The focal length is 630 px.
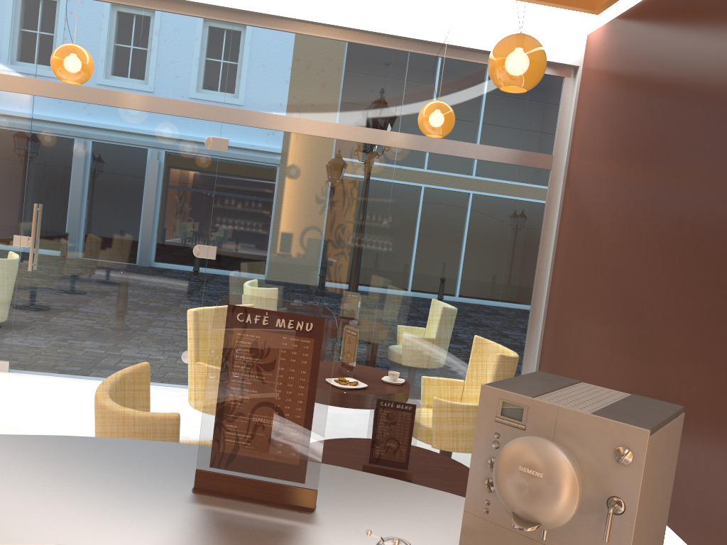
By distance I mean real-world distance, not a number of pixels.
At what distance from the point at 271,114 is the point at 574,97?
9.52 feet

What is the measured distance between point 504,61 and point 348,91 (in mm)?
2921

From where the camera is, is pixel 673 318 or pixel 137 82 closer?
pixel 673 318

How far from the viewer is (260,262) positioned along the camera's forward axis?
5909 mm

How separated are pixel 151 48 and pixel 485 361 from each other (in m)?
3.99

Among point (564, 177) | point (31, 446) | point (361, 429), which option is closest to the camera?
point (31, 446)

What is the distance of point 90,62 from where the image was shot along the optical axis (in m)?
4.67

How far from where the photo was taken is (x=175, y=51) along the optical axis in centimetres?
567

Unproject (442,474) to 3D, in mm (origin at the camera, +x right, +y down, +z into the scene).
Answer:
(341, 869, 2709)

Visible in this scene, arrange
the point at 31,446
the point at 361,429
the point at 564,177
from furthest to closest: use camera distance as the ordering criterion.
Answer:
the point at 564,177
the point at 361,429
the point at 31,446

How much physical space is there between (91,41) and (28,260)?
203 centimetres

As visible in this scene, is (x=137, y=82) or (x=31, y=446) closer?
(x=31, y=446)

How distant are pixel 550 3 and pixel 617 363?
3.15m

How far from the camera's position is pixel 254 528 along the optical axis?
1.17m

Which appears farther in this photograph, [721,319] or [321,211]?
[321,211]

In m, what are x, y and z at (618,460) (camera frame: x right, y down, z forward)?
(0.37, 0.27, 0.92)

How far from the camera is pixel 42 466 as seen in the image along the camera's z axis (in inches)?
51.9

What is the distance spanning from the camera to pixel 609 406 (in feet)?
3.36

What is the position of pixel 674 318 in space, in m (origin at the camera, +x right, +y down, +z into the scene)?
(2.03, 0.30, 4.11)

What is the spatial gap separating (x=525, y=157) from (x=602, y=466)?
217 inches

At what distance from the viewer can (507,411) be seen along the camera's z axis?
1.04m

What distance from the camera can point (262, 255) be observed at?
591cm

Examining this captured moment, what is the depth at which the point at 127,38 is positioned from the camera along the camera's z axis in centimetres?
561
